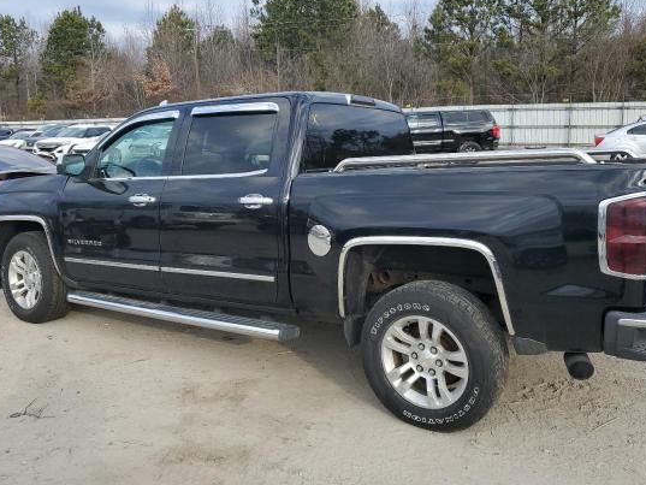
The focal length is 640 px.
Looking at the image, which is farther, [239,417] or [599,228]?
[239,417]

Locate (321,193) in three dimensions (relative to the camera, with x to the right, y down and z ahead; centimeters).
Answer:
(-1, -30, 386)

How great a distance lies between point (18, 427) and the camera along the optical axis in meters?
3.90

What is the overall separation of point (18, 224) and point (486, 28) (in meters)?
40.6

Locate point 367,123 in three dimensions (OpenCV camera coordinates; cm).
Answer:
(34, -91, 489)

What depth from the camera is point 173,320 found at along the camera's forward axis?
4.63 m

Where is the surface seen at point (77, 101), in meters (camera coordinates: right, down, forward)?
(-22.46, -12.89, 59.33)

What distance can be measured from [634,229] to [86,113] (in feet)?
203

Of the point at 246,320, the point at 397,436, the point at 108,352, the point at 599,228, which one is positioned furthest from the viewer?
the point at 108,352

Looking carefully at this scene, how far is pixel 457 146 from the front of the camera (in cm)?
2069

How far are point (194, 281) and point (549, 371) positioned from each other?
253 cm

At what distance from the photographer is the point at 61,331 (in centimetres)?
564

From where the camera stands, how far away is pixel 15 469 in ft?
11.3

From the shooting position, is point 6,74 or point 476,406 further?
point 6,74

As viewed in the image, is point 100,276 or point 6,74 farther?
point 6,74

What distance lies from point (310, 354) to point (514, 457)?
193 centimetres

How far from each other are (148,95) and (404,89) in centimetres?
2242

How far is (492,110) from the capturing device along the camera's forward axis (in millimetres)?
30476

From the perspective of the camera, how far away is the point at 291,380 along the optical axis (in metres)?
4.45

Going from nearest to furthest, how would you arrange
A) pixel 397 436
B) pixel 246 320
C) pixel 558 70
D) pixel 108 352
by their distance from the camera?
pixel 397 436 → pixel 246 320 → pixel 108 352 → pixel 558 70

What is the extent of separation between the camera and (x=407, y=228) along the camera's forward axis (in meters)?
3.51

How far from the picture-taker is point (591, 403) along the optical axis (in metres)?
3.90

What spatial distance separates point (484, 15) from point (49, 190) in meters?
41.0
